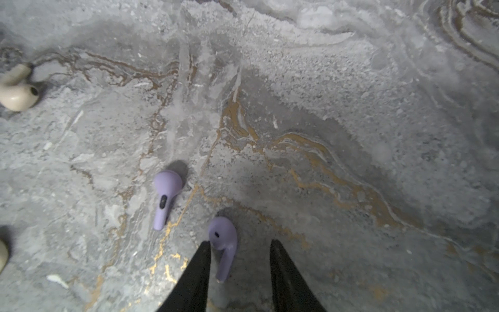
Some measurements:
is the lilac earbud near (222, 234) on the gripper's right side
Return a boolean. False
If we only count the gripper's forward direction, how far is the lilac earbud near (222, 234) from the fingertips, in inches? 0.3
